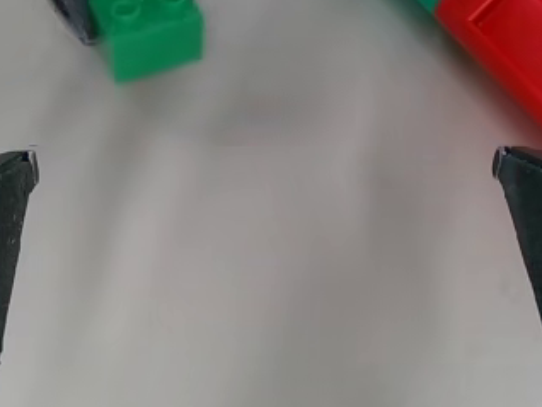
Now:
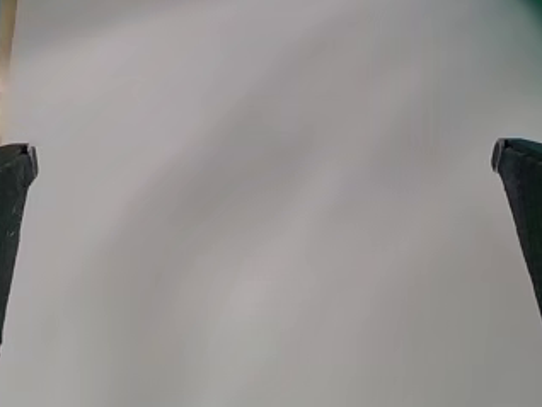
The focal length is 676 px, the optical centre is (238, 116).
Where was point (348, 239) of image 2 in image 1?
[222, 166]
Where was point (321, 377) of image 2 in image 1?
[223, 278]
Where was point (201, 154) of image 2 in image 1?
[81, 122]
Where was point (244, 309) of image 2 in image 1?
[149, 241]
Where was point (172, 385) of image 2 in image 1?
[104, 315]
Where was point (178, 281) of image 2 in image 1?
[87, 233]
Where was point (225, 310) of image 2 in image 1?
[134, 246]
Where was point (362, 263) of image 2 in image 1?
[237, 182]
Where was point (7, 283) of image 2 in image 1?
on the gripper
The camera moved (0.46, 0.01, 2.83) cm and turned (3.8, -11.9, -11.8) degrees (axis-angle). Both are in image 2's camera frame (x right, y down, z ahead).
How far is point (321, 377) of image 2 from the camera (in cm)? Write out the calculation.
Match in image 1: (223, 278)
Lens distortion: small
Corrected for the turn = (223, 278) rotated by (-3.8, 11.9, 11.8) degrees = (326, 336)
Disparity in y = 336 − 377 = -41 px
Pixels from centre = 336 − 116 = 220 px
Depth = (focal length × move down − pixels from centre × move ahead) / disparity = (676 × 0.01 − 220 × 2.83) / (-41) = (6.76 − 622.6) / (-41) = -615.84 / (-41) = 15.0 cm
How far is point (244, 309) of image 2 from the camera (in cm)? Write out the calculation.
Match in image 1: (149, 241)
Lens distortion: small
Corrected for the turn = (149, 241) rotated by (-3.8, 11.9, 11.8) degrees = (260, 280)
Disparity in y = 280 − 309 = -29 px
Pixels from centre = 280 − 116 = 164 px
Depth = (focal length × move down − pixels from centre × move ahead) / disparity = (676 × 0.01 − 164 × 2.83) / (-29) = (6.76 − 464.12) / (-29) = -457.36 / (-29) = 15.8 cm
